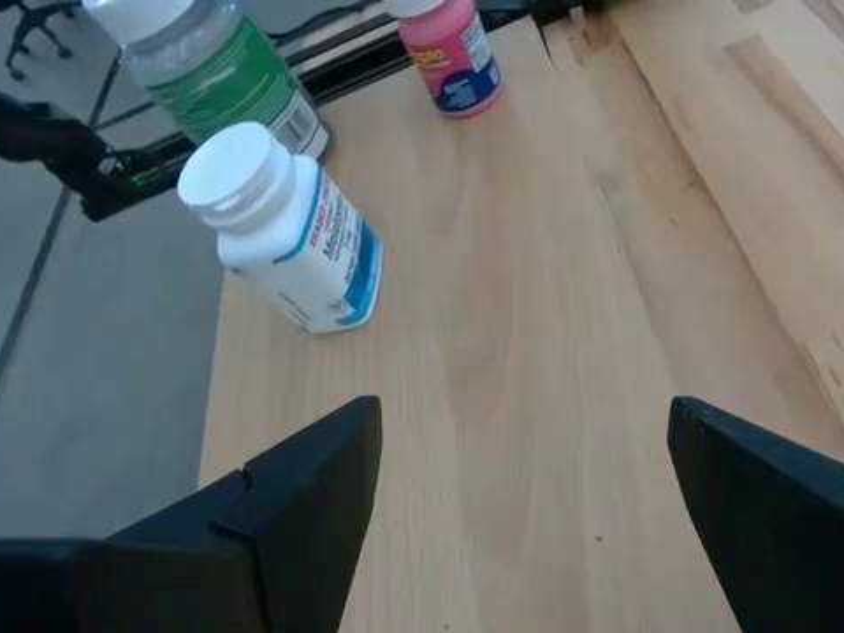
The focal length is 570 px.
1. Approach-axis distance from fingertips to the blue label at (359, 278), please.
Projected onto the approach axis, the distance from the fingertips to the blue label at (359, 278) comes to 13.5 cm.
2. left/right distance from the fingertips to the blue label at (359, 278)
Measured left/right from the fingertips, the blue label at (359, 278) sits 6.1 cm to the left.
